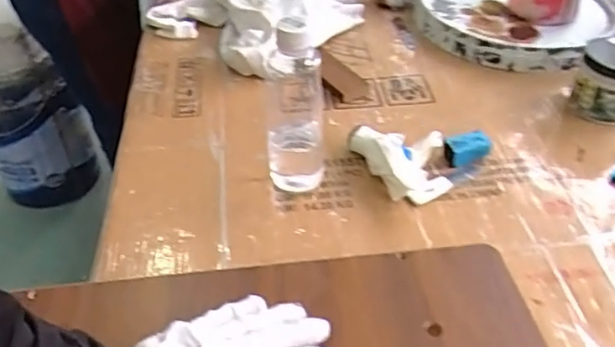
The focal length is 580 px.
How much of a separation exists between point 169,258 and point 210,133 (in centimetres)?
19.3

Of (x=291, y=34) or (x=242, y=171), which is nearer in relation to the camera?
(x=291, y=34)

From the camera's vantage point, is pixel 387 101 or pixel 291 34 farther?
pixel 387 101

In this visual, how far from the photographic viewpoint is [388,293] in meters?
0.497

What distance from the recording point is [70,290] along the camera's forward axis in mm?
508

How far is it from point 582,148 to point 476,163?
125mm

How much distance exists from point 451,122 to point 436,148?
0.064m

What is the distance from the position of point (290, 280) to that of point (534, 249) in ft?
0.759

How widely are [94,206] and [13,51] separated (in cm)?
51.7

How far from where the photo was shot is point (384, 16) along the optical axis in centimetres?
86.3

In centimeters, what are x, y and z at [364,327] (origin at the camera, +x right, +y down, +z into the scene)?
(4.6, 12.4, 47.3)

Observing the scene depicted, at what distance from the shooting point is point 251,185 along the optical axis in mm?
616

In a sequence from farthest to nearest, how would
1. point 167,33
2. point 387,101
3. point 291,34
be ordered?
point 167,33 > point 387,101 > point 291,34

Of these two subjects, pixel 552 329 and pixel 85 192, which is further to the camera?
pixel 85 192

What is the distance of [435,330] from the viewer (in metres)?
0.468

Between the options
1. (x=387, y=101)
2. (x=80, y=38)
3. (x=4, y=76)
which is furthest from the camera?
(x=4, y=76)

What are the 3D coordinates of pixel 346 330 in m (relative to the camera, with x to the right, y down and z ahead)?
(0.031, 0.126, 0.471)

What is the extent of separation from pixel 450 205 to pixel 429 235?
0.172ft

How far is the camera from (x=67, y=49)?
1.129m

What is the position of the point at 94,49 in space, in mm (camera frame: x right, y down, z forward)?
(-415, -242, 1126)

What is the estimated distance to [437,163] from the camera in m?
0.634

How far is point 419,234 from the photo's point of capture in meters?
0.551

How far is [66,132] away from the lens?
1569 mm
